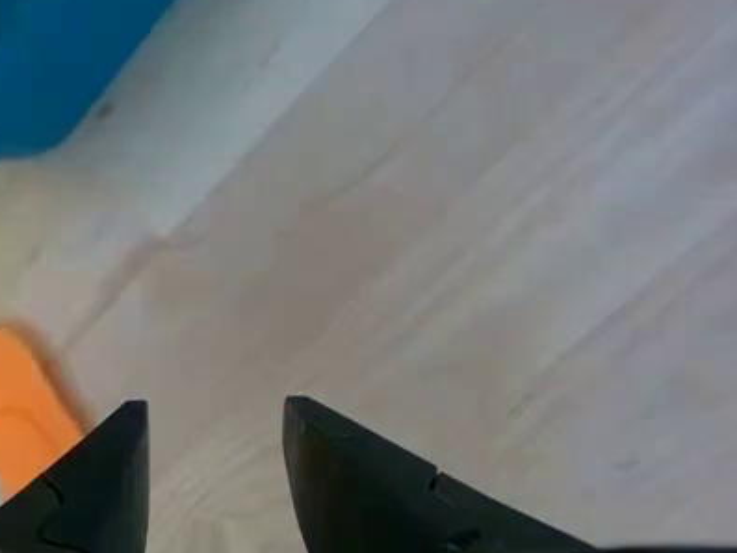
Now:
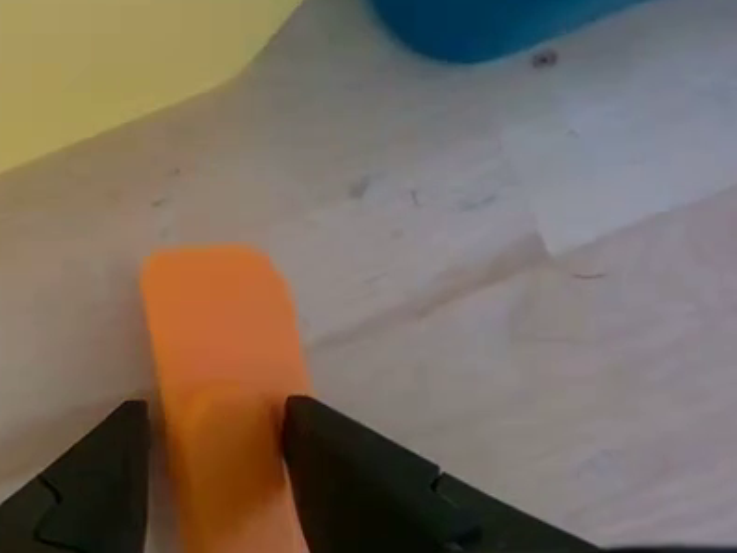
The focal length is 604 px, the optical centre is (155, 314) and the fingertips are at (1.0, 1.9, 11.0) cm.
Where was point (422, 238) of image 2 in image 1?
[82, 267]
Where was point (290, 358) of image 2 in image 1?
[34, 384]
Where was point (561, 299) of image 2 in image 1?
[180, 266]
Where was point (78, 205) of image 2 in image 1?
out of view
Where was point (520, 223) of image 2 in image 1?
[135, 229]
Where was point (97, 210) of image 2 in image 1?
out of view
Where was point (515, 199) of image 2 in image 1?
[125, 216]
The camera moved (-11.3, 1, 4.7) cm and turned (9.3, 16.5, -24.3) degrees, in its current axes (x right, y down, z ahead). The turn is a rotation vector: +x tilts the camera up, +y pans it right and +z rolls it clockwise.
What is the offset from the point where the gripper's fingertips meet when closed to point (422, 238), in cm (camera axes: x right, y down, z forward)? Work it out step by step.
Same point in image 1: (82, 267)
Lens distortion: small
Without the rotation = (82, 267) rotated by (-9.3, -16.5, 24.3) degrees = (-93, 297)
Parallax in x = -93 − 422 = -515 px
Pixels from centre = -93 − 155 = -248 px
Depth = (focal length × move right − pixels from centre × move ahead) ÷ parallax = (604 × (-11.3) − (-248) × 4.7) ÷ (-515) = (-6825.2 − (-1165.6)) ÷ (-515) = -5659.6 ÷ (-515) = 11.0 cm
Right of the camera = (x − centre x) × depth ÷ focal length = (422 − 155) × 11.0 ÷ 604 = 4.9 cm
Down from the camera = (y − centre y) × depth ÷ focal length = (238 − 314) × 11.0 ÷ 604 = -1.4 cm
From the fingertips = (right, down, depth) − fingertips = (4.9, -1.4, 11.0) − (1.0, 1.9, 11.0) = (3.9, -3.3, 0.0) cm
If I closed now, would that point be between the fingertips? no
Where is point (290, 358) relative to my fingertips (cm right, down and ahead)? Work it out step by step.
Same point in image 1: (34, 384)
Lens distortion: small
Without the rotation = (34, 384) rotated by (-9.3, -16.5, 24.3) degrees = (-209, 393)
Parallax in x = -209 − 290 = -499 px
Pixels from centre = -209 − 155 = -364 px
Depth = (focal length × move right − pixels from centre × move ahead) ÷ parallax = (604 × (-11.3) − (-364) × 4.7) ÷ (-499) = (-6825.2 − (-1710.8)) ÷ (-499) = -5114.4 ÷ (-499) = 10.2 cm
Right of the camera = (x − centre x) × depth ÷ focal length = (290 − 155) × 10.2 ÷ 604 = 2.3 cm
Down from the camera = (y − centre y) × depth ÷ focal length = (358 − 314) × 10.2 ÷ 604 = 0.7 cm
From the fingertips = (right, down, depth) − fingertips = (2.3, 0.7, 10.2) − (1.0, 1.9, 11.0) = (1.3, -1.2, -0.8) cm
If I closed now, would that point be between the fingertips? maybe
